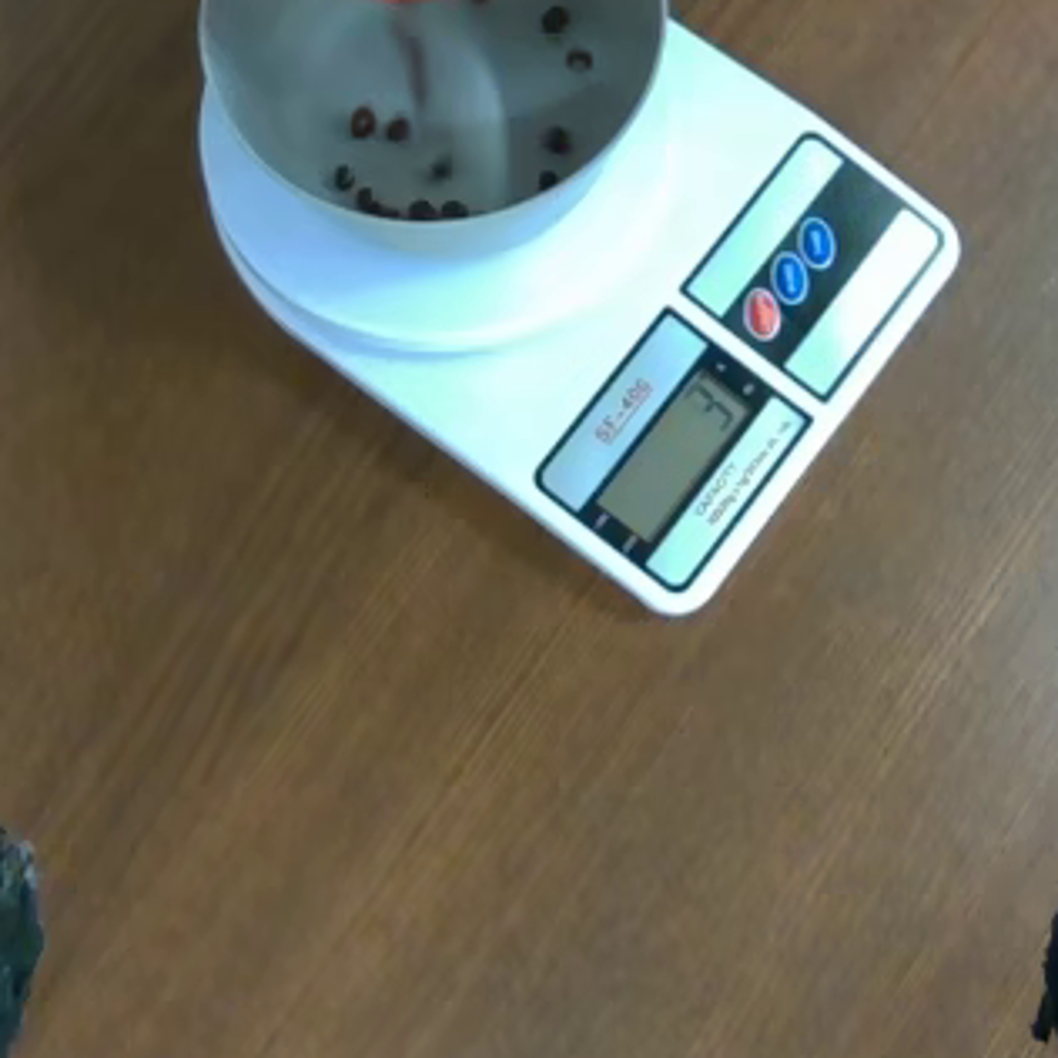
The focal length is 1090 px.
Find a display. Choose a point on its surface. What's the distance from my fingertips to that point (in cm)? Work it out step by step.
Where the fingertips would meet: pixel (549, 919), depth: about 9.5 cm
Display: pixel (688, 436), depth: about 32.2 cm
Ahead = object depth - fingertip depth = 32.2 - 9.5 = 22.7 cm
Right of the fingertips: about 3.9 cm
Down from the fingertips: about -6.3 cm
Straight-line distance = sqrt(ahead^2 + right^2 + down^2) = sqrt(22.7^2 + 3.9^2 + (-6.3)^2) = 23.9 cm
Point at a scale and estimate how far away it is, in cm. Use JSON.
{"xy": [631, 363], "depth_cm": 32.4}
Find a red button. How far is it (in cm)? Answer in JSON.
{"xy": [765, 313], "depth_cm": 32.9}
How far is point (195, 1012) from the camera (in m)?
0.311
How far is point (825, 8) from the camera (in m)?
0.370
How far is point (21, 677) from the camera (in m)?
0.332
